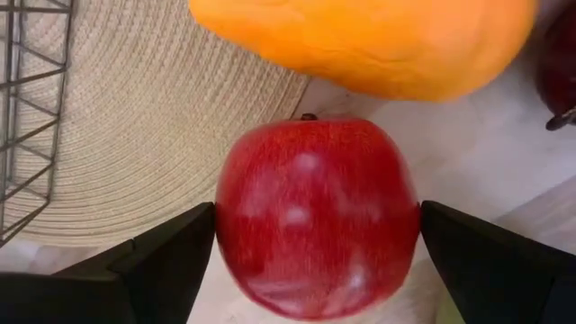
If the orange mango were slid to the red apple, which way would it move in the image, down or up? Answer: down
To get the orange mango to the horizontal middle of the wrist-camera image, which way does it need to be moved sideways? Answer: left
